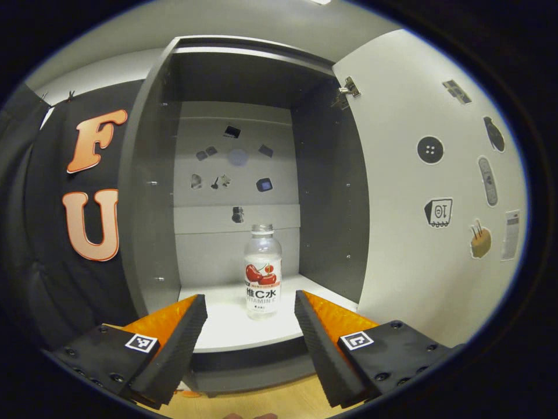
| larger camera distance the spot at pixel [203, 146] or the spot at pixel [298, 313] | the spot at pixel [203, 146] |
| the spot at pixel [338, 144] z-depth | 378 mm |
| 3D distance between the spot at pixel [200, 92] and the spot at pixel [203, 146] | 192 mm |
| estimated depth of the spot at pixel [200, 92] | 398 mm |
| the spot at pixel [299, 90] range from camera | 433 mm |
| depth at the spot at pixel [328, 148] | 415 mm |
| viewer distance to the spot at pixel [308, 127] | 476 mm |
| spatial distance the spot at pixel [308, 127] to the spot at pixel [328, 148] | 118 mm |
